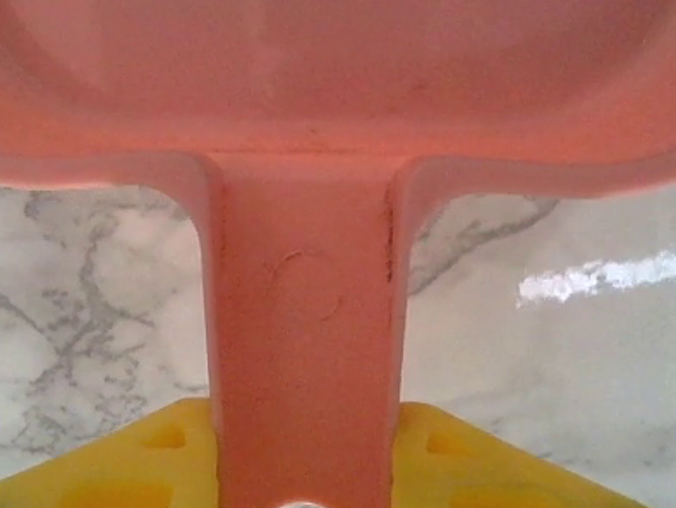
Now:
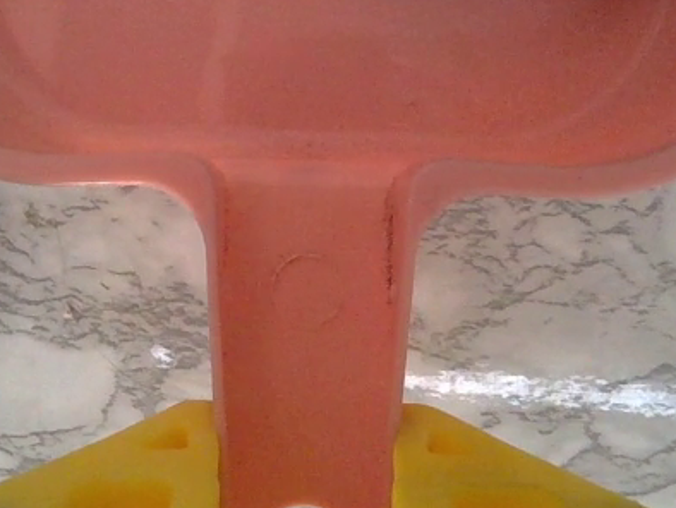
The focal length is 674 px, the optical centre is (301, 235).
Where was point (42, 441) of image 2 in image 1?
out of view
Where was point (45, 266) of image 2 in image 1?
out of view
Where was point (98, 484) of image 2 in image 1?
on the gripper
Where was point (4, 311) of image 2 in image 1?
out of view
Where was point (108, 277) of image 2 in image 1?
out of view
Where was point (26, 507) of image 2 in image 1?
on the gripper
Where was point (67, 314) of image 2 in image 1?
out of view
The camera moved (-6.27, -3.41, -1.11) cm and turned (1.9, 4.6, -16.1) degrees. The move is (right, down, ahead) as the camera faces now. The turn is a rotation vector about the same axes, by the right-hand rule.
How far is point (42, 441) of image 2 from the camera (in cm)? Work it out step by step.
Match in image 1: out of view, so can't triangulate
Depth by eye ≈ 14.9 cm
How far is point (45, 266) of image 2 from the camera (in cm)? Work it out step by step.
Match in image 1: out of view, so can't triangulate
Depth by eye ≈ 14.0 cm
